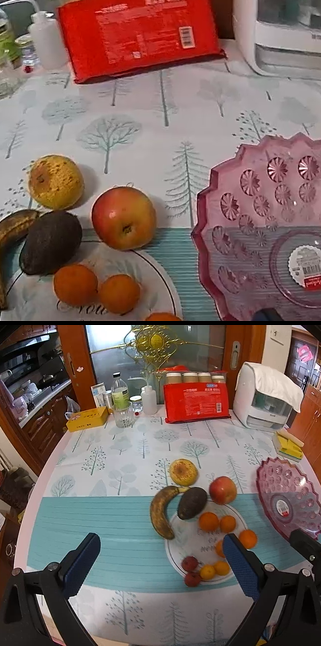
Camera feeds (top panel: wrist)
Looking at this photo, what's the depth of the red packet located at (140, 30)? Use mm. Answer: About 563mm.
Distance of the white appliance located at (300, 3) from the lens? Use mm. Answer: The white appliance located at (300, 3) sits about 486mm away.
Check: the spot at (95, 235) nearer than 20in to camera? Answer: yes
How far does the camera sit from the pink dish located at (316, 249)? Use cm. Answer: About 33.7cm from the camera.
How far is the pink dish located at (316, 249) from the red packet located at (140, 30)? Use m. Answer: 0.455m or so.
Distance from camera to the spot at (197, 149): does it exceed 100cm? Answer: no
